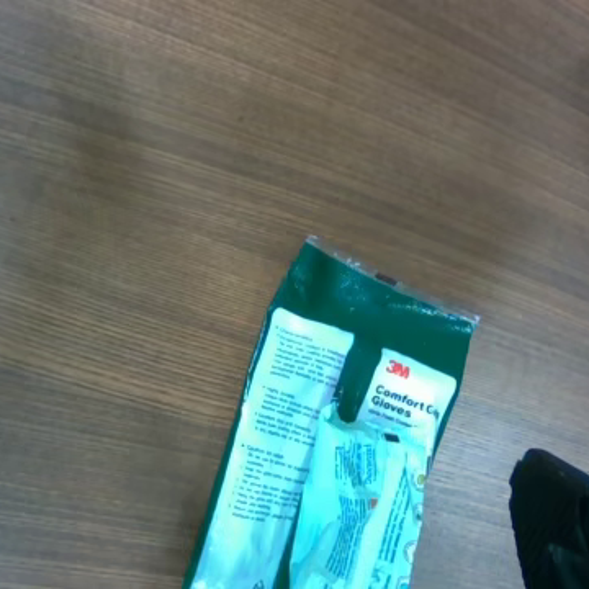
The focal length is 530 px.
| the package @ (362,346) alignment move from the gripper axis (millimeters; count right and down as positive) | (75, 93) |
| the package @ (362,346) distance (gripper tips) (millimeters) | 233 |
